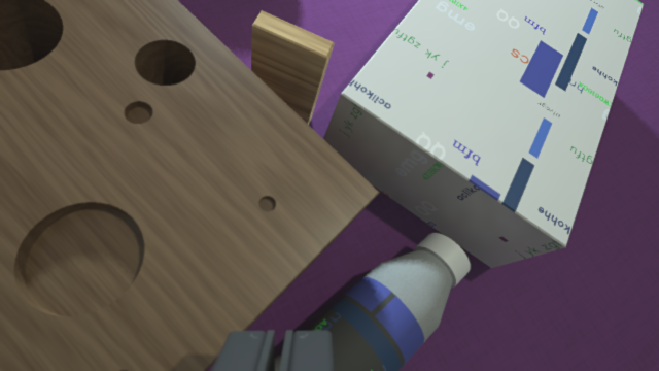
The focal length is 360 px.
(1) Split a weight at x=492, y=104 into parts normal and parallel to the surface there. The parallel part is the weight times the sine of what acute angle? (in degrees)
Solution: 0°.
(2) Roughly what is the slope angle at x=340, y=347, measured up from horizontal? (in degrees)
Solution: 22°.
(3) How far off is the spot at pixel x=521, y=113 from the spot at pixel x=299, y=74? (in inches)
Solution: 5.2 inches.
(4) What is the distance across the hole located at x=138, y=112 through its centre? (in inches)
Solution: 0.4 inches.
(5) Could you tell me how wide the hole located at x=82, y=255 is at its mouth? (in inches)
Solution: 1.6 inches.
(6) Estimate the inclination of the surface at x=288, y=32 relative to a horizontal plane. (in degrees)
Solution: 1°.
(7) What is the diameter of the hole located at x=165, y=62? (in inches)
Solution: 1.0 inches.
